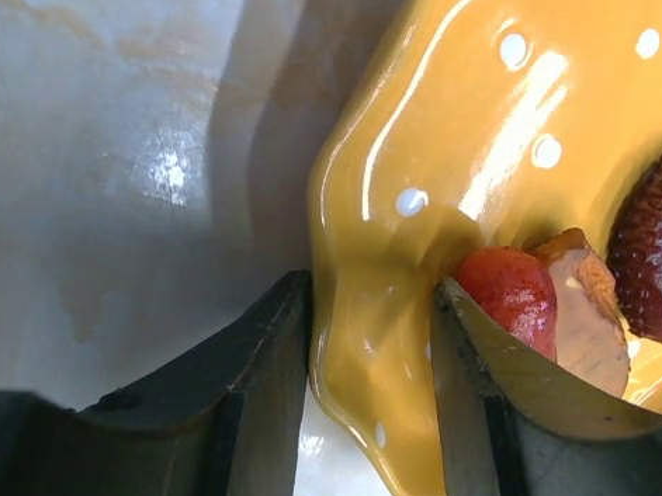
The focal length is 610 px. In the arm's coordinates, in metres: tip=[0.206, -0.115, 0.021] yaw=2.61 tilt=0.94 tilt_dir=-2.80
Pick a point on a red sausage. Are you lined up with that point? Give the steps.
Red sausage: at (502, 276)
Going straight down, the gripper lands at: (365, 291)
Offset right in the image ≈ 0.025 m
Offset up in the image ≈ 0.004 m
Image right, in the arm's axes = (cos(yaw), sin(yaw)) = (cos(2.61), sin(2.61)) = (-0.862, 0.507)
Image up, in the arm's axes = (-sin(yaw), cos(yaw)) = (-0.507, -0.862)
Move = offset right · image right + offset up · image up = 0.025 · (-0.862, 0.507) + 0.004 · (-0.507, -0.862) = (-0.024, 0.009) m
Target = tip + move = (0.206, -0.115) + (-0.024, 0.009) = (0.182, -0.106) m
Length of the move = √((-0.024)² + 0.009²) = 0.026 m
Lined up (within 0.02 m)? 0.026 ≥ 0.02, so no
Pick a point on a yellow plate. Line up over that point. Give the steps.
Yellow plate: at (643, 11)
Going straight down, the gripper lands at: (365, 291)
Offset right in the image ≈ 0.071 m
Offset up in the image ≈ 0.070 m
Image right, in the arm's axes = (cos(yaw), sin(yaw)) = (cos(2.61), sin(2.61)) = (-0.862, 0.507)
Image up, in the arm's axes = (-sin(yaw), cos(yaw)) = (-0.507, -0.862)
Move = offset right · image right + offset up · image up = 0.071 · (-0.862, 0.507) + 0.070 · (-0.507, -0.862) = (-0.097, -0.024) m
Target = tip + move = (0.206, -0.115) + (-0.097, -0.024) = (0.109, -0.139) m
Length of the move = √((-0.097)² + (-0.024)²) = 0.100 m
Lined up already (within 0.02 m)? 0.100 ≥ 0.02, so no
